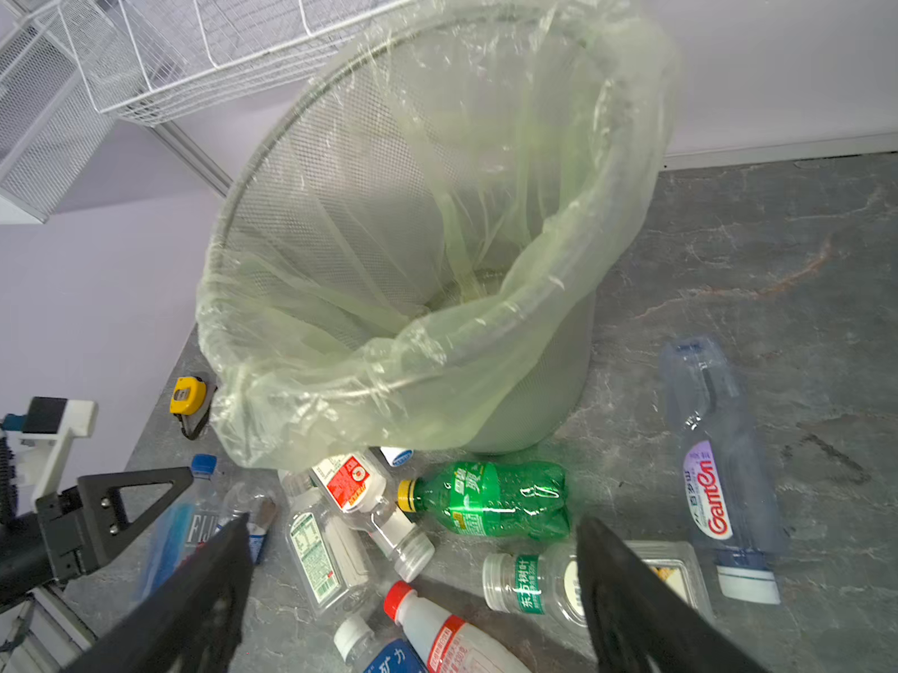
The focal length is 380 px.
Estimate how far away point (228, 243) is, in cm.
26.3
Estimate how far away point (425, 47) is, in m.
0.256
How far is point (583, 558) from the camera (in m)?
0.091
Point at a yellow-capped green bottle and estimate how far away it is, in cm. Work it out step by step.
Location: (486, 498)
Opposite edges: (398, 500), (566, 500)
Size in pixels = 566 − 398 = 168 px
Real size ≈ 15.8 cm
Depth = focal length × real size / size in pixels = 380 × 15.8 / 168 = 35.7 cm
